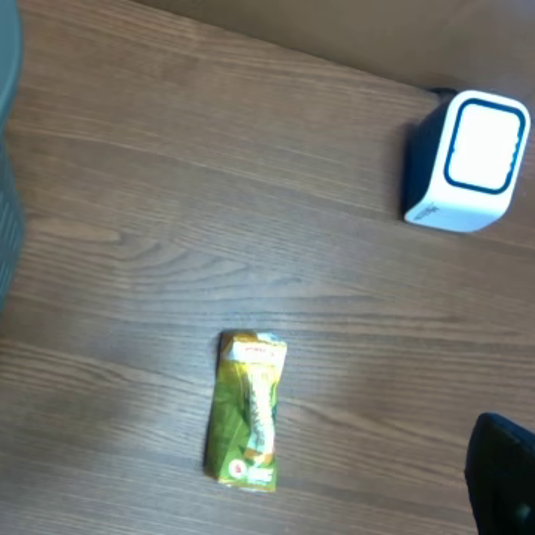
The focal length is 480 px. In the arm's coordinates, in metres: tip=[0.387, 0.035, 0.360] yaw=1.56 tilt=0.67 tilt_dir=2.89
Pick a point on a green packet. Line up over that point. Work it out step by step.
Green packet: pixel (240, 451)
Where the gripper would land: (133, 380)
Gap right in the picture ~ 0.092 m
Gap up in the picture ~ -0.059 m
Picture right, in the arm's axes = (cos(yaw), sin(yaw)) = (cos(1.56), sin(1.56)) = (0.011, 1.000)
Picture up, in the arm's axes = (-sin(yaw), cos(yaw)) = (-1.000, 0.011)
Move = gap right * picture right + gap up * picture up = 0.092 * (0.011, 1.000) + (-0.059) * (-1.000, 0.011) = (0.060, 0.091) m
New position = tip + move = (0.387, 0.035) + (0.060, 0.091) = (0.447, 0.126) m
Distance to move = sqrt(0.060**2 + 0.091**2) = 0.109 m
Lined up already (within 0.02 m)? 0.109 >= 0.02, so no
